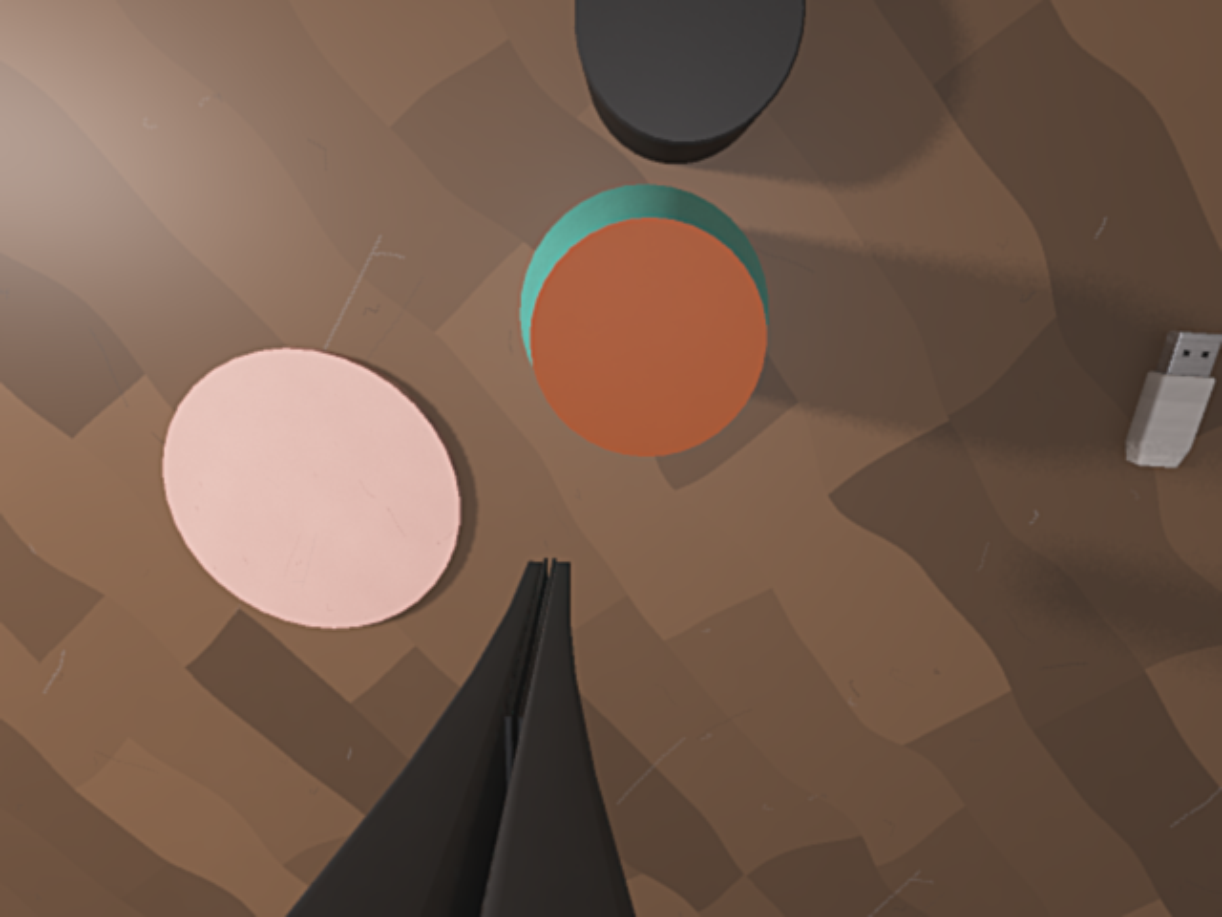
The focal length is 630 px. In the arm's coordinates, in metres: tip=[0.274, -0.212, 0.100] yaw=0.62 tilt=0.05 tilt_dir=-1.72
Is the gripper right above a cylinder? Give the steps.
Cylinder: at (684, 69)
Going straight down, the gripper lands at: (587, 451)
Error right in the picture: about 0.022 m
Error up in the picture: about 0.098 m
Picture right, in the arm's axes = (cos(yaw), sin(yaw)) = (cos(0.62), sin(0.62)) = (0.814, 0.581)
Picture up, in the arm's axes = (-sin(yaw), cos(yaw)) = (-0.581, 0.814)
Move = error right * picture right + error up * picture up = 0.022 * (0.814, 0.581) + 0.098 * (-0.581, 0.814) = (-0.039, 0.093) m
Target = tip + move = (0.274, -0.212) + (-0.039, 0.093) = (0.235, -0.119) m
Length of the move = sqrt((-0.039)^2 + 0.093^2) = 0.101 m
Lined up (within 0.02 m)? 0.101 >= 0.02, so no
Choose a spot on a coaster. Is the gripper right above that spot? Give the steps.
Coaster: at (314, 488)
Going straight down, the gripper lands at: (587, 451)
Error right in the picture: about -0.088 m
Error up in the picture: about -0.015 m
Picture right, in the arm's axes = (cos(yaw), sin(yaw)) = (cos(0.62), sin(0.62)) = (0.814, 0.581)
Picture up, in the arm's axes = (-sin(yaw), cos(yaw)) = (-0.581, 0.814)
Move = error right * picture right + error up * picture up = -0.088 * (0.814, 0.581) + (-0.015) * (-0.581, 0.814) = (-0.063, -0.063) m
Target = tip + move = (0.274, -0.212) + (-0.063, -0.063) = (0.211, -0.275) m
Length of the move = sqrt((-0.063)^2 + (-0.063)^2) = 0.089 m
Lined up (within 0.02 m)? 0.089 >= 0.02, so no
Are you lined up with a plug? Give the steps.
Plug: at (1173, 400)
Going straight down, the gripper lands at: (587, 451)
Error right in the picture: about 0.170 m
Error up in the picture: about 0.023 m
Picture right, in the arm's axes = (cos(yaw), sin(yaw)) = (cos(0.62), sin(0.62)) = (0.814, 0.581)
Picture up, in the arm's axes = (-sin(yaw), cos(yaw)) = (-0.581, 0.814)
Move = error right * picture right + error up * picture up = 0.170 * (0.814, 0.581) + 0.023 * (-0.581, 0.814) = (0.125, 0.117) m
Target = tip + move = (0.274, -0.212) + (0.125, 0.117) = (0.399, -0.095) m
Length of the move = sqrt(0.125^2 + 0.117^2) = 0.171 m
Lined up (within 0.02 m)? 0.171 >= 0.02, so no
